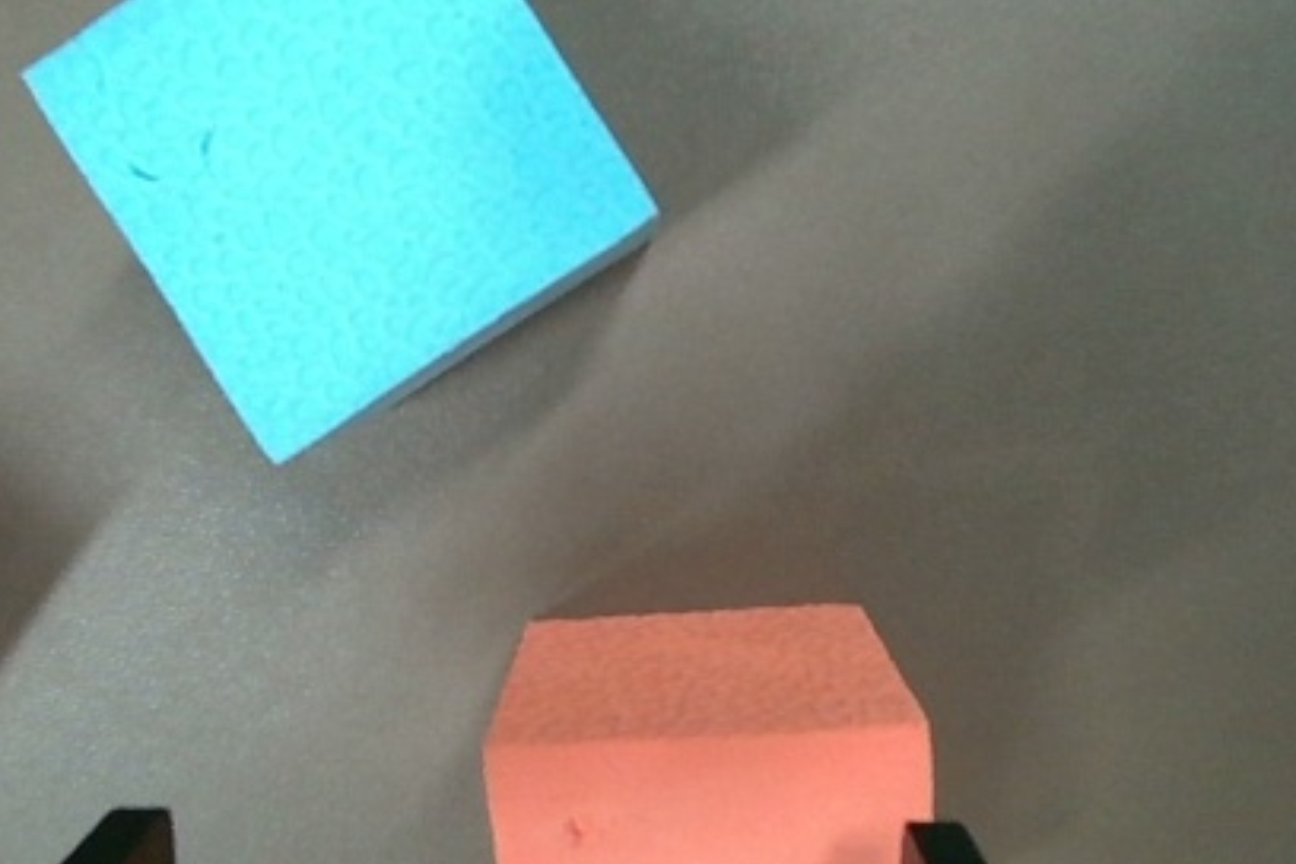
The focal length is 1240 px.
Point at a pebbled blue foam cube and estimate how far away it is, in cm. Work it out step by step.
Location: (335, 131)
Edges: (146, 265), (533, 16)
Apparent span = √((533 - 146)² + (265 - 16)²) = 460 px
Actual span ≈ 5.8 cm
Depth = focal length · actual span / apparent span = 1240 · 5.8 / 460 = 15.6 cm
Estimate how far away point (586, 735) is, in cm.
16.1
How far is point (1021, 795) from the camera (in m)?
0.221
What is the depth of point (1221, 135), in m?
0.208
